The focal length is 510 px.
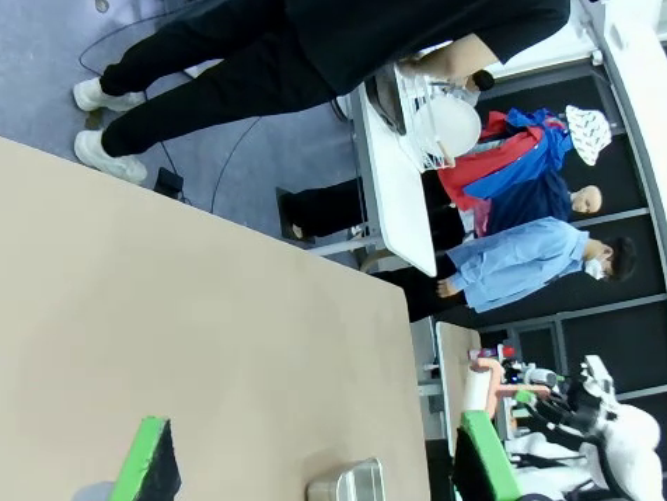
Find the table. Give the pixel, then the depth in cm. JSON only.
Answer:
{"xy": [142, 322], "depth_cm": 46.3}

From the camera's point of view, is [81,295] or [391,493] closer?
[81,295]

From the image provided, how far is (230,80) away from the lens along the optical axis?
1.188m

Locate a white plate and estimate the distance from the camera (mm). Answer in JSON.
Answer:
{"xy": [447, 124], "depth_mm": 1761}

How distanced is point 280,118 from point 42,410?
2.655 metres

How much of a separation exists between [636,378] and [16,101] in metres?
5.100

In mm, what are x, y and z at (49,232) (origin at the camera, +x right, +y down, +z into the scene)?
(-236, -18, 381)

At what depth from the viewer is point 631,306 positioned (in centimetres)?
429.3

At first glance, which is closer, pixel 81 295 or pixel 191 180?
pixel 81 295

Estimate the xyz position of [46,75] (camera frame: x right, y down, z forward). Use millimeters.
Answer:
(-889, -568, 1363)

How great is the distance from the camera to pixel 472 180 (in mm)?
2038

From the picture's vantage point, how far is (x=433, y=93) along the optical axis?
1.832m

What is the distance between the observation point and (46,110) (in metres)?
1.349

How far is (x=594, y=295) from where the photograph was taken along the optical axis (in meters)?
4.454

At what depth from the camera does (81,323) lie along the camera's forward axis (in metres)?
0.393

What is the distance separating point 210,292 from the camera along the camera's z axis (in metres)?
0.574

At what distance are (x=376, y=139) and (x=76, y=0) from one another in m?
1.191

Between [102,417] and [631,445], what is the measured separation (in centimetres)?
89.8

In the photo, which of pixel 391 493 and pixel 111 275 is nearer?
pixel 111 275
